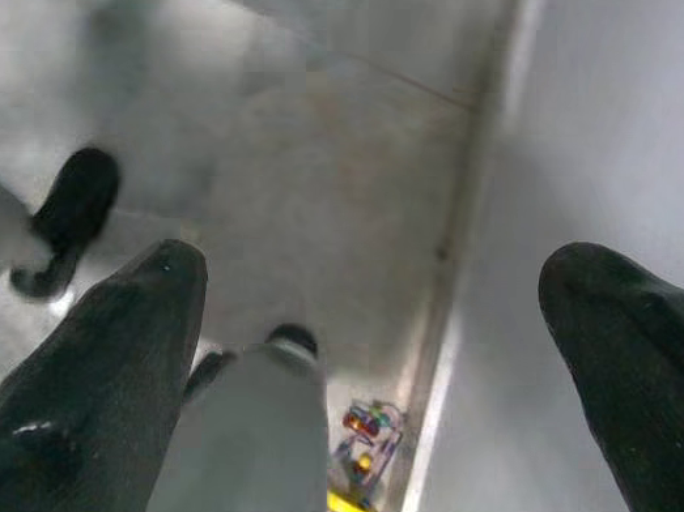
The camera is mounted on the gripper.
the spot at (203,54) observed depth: 633mm
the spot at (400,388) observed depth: 666mm
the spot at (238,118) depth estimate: 640mm
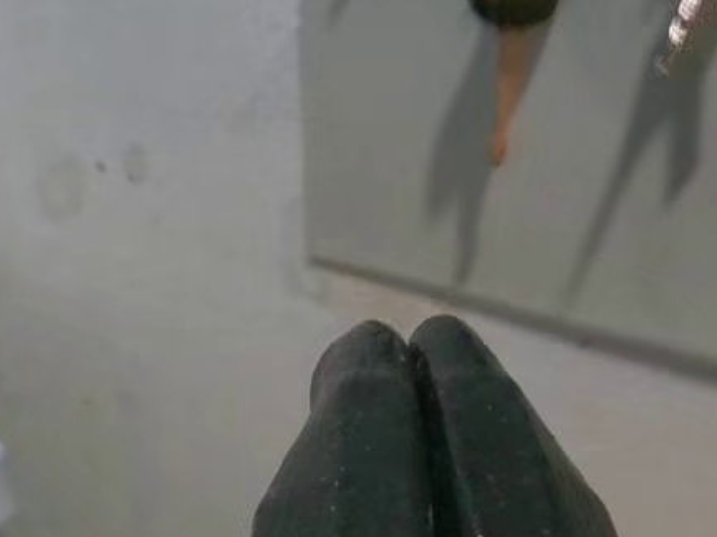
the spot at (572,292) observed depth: 262mm
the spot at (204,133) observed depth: 381mm
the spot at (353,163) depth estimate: 316mm
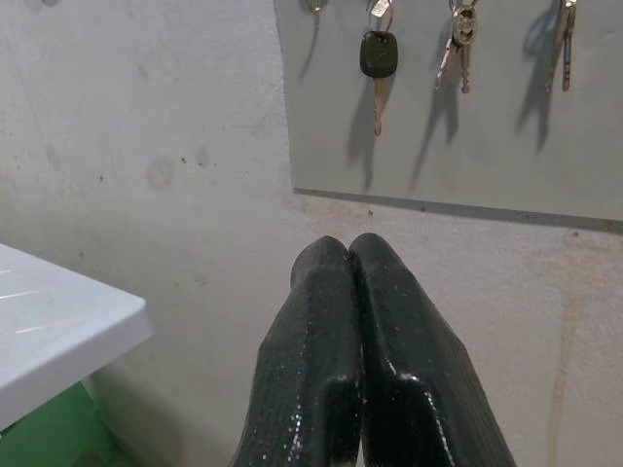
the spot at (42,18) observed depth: 622mm
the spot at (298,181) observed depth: 434mm
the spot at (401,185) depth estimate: 363mm
